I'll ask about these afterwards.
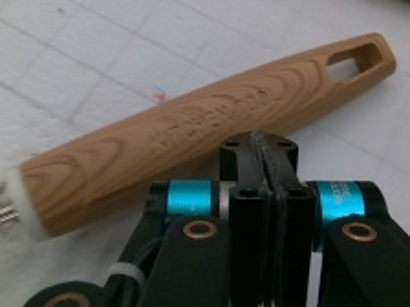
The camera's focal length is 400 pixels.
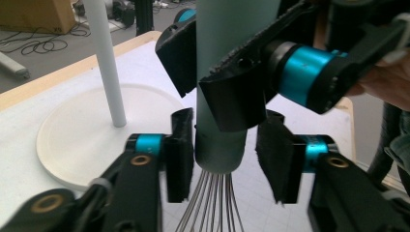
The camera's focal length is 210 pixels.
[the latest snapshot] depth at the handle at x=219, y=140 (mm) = 92
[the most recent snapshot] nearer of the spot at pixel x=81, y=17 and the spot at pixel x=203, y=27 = spot at pixel x=203, y=27
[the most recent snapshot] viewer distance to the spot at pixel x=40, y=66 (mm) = 1445
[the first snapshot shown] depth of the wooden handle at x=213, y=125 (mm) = 102
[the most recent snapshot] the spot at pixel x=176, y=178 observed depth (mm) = 80
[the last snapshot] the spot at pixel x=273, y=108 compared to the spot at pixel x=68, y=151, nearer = spot at pixel x=68, y=151
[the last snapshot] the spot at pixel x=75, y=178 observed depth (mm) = 241
